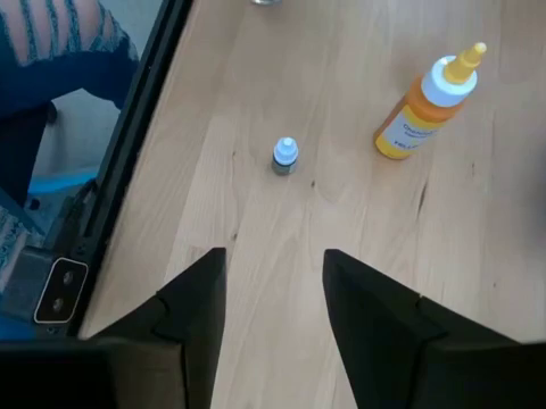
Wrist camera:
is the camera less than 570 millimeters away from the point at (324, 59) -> Yes.
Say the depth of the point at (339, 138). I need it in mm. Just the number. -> 317
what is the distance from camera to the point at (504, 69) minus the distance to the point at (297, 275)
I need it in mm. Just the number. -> 57
